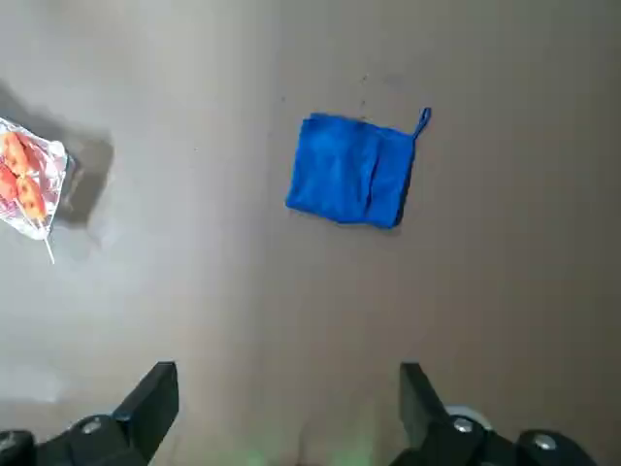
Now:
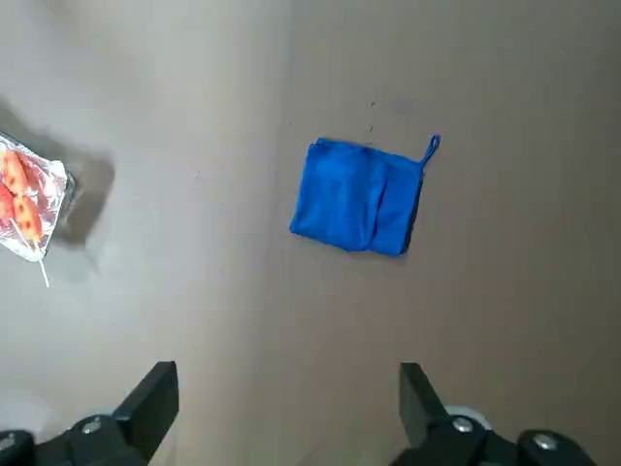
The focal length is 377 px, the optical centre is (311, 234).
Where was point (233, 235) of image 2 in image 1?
[230, 211]
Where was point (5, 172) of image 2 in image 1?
[6, 153]
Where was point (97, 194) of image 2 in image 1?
[97, 173]
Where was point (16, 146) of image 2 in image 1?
[15, 127]
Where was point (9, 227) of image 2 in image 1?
[13, 207]
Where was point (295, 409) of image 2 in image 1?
[294, 378]
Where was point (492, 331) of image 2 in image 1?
[483, 300]
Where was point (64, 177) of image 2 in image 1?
[64, 157]
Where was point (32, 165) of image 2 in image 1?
[32, 146]
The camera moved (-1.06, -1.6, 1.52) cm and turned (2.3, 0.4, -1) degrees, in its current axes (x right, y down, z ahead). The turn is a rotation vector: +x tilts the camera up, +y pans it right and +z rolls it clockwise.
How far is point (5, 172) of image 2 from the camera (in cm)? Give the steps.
Match in image 1: (6, 153)
Lens distortion: small
Corrected for the turn = (6, 153) rotated by (-2.3, -0.4, 1) degrees = (5, 163)
Parallax in y = 163 - 172 = -9 px, too small to triangulate
Depth by eye: about 54.5 cm
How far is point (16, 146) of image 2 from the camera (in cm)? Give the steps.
Match in image 1: (15, 127)
Lens distortion: small
Corrected for the turn = (15, 127) rotated by (-2.3, -0.4, 1) degrees = (16, 138)
Parallax in y = 138 - 146 = -8 px, too small to triangulate
Depth by eye: about 55.2 cm
